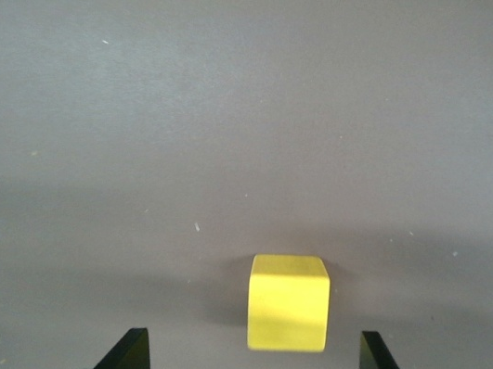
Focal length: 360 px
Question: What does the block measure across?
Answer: 1.9 in

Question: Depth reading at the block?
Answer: 8.7 in

